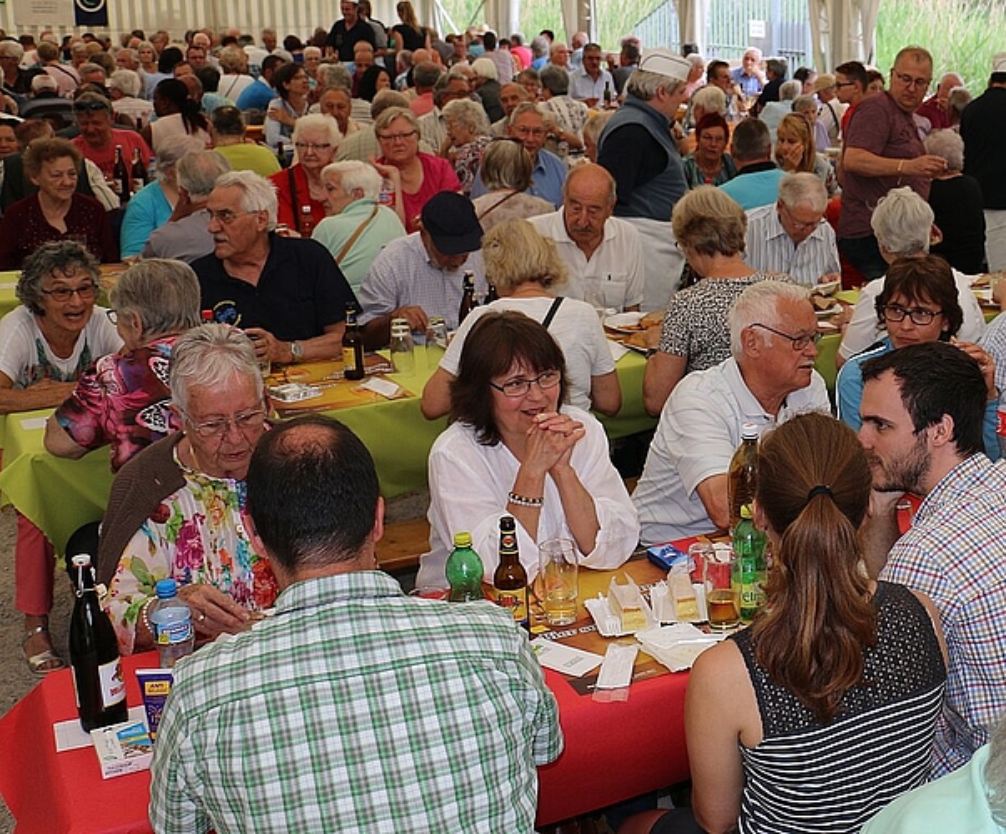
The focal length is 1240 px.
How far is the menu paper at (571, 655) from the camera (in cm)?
242.5
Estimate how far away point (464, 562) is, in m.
2.570
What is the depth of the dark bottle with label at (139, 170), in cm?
809.4
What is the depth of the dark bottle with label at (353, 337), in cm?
444.1
